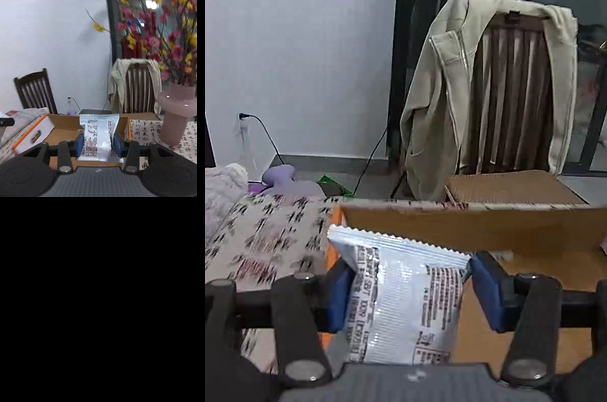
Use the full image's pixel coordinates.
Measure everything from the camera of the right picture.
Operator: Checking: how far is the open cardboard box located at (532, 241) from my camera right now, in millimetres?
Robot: Depth: 388 millimetres.
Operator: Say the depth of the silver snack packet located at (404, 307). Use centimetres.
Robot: Its depth is about 12.8 centimetres.
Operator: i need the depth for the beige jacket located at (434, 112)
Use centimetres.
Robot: The beige jacket located at (434, 112) sits about 103.6 centimetres away.
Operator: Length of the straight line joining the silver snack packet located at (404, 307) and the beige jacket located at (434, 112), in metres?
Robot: 0.954 metres or so.
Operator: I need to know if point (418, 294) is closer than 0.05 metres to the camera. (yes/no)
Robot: No.
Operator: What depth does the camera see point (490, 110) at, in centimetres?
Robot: Maybe 108.1 centimetres.
